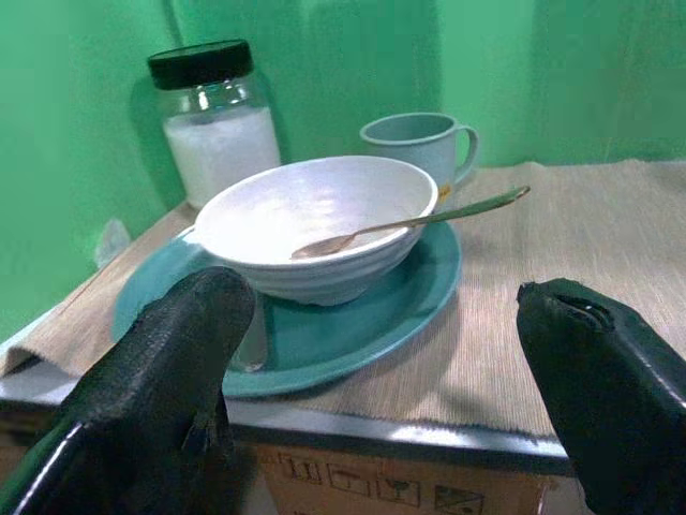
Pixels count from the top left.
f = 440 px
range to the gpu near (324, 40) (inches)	Gpu not visible
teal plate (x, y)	(354, 323)
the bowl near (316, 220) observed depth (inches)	13.4
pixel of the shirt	No shirt visible
